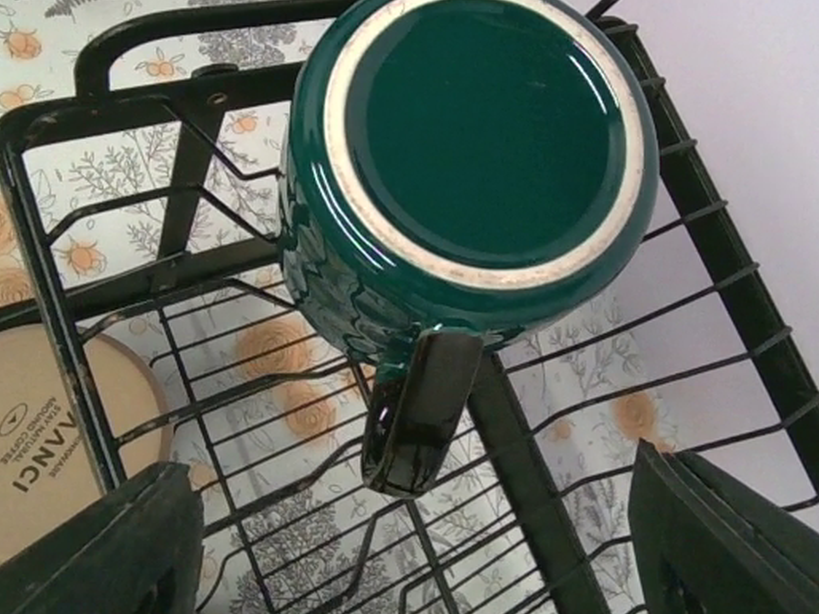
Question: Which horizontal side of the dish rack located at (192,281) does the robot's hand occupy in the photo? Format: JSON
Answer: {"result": "right"}

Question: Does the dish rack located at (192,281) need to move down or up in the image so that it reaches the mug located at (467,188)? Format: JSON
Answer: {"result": "up"}

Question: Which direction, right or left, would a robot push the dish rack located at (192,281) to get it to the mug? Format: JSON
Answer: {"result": "right"}

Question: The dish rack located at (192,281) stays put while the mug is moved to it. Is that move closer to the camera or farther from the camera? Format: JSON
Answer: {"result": "farther"}

